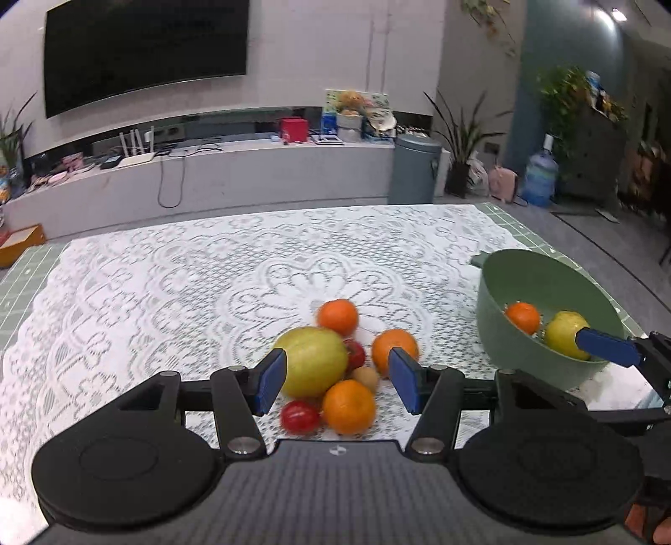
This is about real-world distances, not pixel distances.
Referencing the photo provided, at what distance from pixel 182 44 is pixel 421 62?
1422 mm

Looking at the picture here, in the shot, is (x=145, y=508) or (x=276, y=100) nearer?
(x=145, y=508)

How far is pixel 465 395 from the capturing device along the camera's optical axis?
9.4 cm

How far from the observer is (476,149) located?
209.3 cm

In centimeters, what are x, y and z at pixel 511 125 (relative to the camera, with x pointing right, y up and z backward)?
(139.1, 124.1, -200.1)

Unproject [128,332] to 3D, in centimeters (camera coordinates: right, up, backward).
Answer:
(-24.9, -6.2, -30.9)

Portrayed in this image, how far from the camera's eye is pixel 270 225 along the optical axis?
0.540 metres

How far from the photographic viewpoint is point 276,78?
1.453 m

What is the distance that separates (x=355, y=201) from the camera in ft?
5.700

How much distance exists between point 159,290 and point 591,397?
57.4 cm

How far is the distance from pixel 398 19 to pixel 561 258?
1765 mm

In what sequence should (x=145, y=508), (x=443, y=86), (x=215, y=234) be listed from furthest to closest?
(x=443, y=86), (x=215, y=234), (x=145, y=508)

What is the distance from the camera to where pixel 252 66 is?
1369mm

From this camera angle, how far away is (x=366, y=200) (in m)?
1.755

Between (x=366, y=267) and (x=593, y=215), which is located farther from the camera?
(x=593, y=215)

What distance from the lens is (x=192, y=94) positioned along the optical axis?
4.455ft

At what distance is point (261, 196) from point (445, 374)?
5.300 feet
